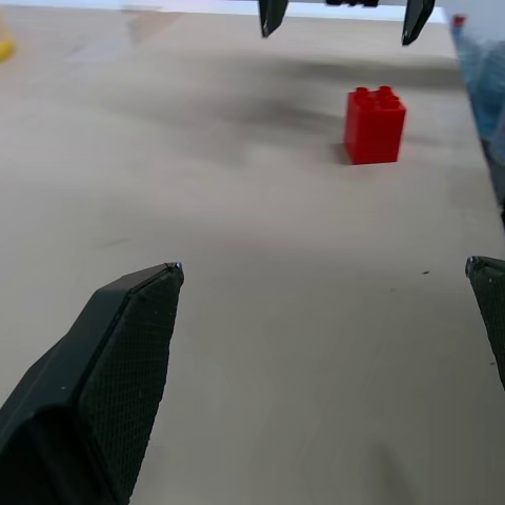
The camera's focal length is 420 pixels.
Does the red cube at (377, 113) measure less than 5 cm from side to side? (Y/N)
Y.
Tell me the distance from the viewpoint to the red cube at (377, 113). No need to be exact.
25 cm.
